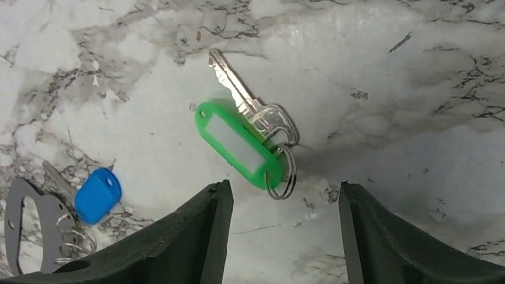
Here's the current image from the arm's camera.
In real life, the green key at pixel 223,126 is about 0.048 m long.
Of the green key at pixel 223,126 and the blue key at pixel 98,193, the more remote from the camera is the blue key.
